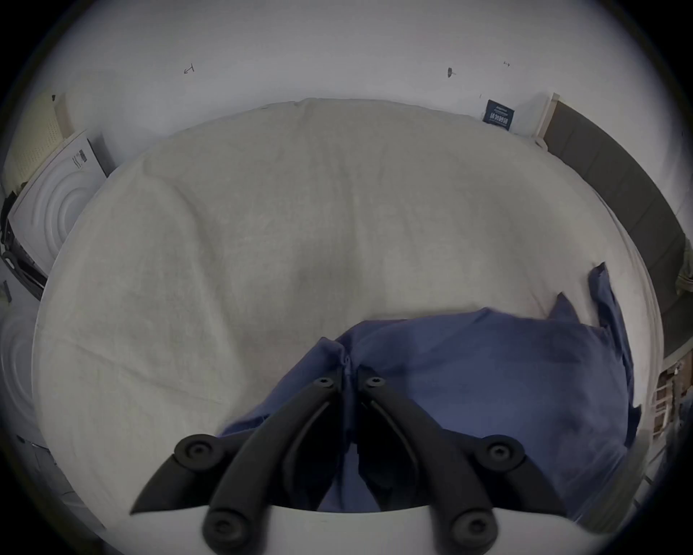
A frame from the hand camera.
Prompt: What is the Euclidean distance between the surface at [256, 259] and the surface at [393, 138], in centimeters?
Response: ~31.6 cm.

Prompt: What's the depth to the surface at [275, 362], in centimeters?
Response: ~12.1 cm.

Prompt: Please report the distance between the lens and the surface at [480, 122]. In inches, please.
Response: ~21.8 in.

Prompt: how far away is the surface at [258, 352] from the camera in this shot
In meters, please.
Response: ~0.124 m.

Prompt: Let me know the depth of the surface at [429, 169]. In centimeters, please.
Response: ~24.9 cm.

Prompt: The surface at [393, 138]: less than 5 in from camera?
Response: No.

